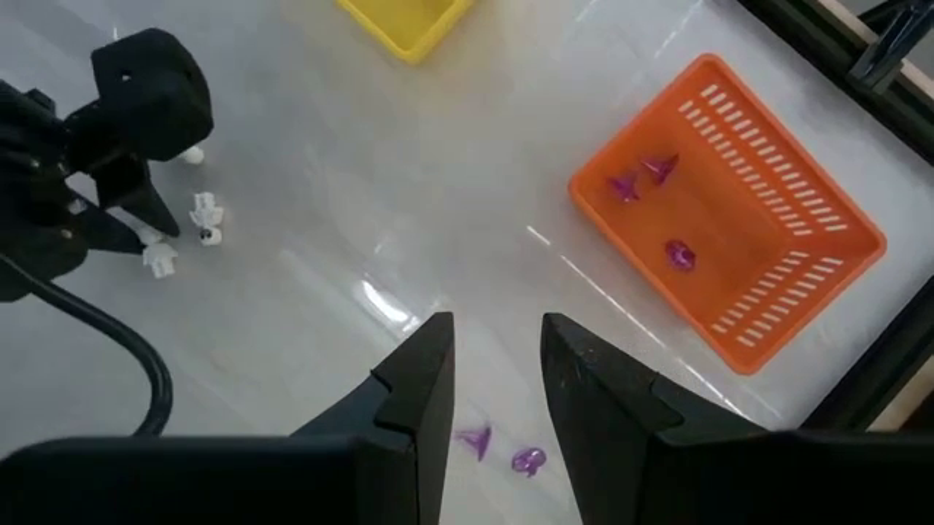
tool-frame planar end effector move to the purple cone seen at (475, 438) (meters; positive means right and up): [-0.002, -0.174]
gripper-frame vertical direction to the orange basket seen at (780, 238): down
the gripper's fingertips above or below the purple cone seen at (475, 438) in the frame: above
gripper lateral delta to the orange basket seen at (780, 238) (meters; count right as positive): 0.203
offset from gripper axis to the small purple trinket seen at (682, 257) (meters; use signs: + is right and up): [0.137, -0.054]
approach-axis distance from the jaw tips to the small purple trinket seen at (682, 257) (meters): 0.204
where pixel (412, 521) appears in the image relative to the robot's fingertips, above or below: below
